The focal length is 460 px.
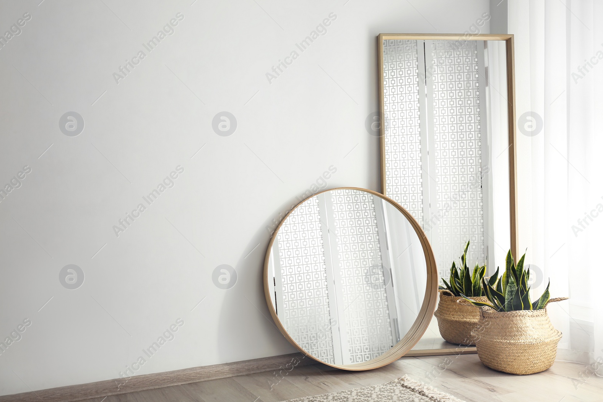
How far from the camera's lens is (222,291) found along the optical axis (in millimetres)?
2039

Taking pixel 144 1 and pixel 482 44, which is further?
pixel 482 44

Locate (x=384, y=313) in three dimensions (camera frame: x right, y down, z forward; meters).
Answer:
(0.39, 0.53, 2.15)

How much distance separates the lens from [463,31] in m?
2.39

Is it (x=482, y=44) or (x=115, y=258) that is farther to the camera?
(x=482, y=44)

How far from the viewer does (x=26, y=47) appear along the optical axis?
5.83 ft

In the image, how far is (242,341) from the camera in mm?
2069

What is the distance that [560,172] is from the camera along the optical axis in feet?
7.05

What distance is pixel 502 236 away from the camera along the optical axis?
231 centimetres

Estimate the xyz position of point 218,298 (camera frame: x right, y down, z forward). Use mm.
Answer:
(-368, 434, 2033)

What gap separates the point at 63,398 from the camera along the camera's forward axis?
1.79 m

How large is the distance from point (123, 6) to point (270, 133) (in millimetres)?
807

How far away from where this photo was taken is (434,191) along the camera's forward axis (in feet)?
7.43

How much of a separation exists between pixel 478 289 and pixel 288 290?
89cm

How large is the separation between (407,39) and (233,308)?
1541 mm

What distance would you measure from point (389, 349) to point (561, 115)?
53.8 inches

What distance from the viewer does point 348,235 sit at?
2.15 meters

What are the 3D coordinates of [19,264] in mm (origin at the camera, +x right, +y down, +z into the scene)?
(-1088, 244, 1762)

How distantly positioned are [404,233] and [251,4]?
1.28 metres

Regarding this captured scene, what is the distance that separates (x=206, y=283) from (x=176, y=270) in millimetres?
142
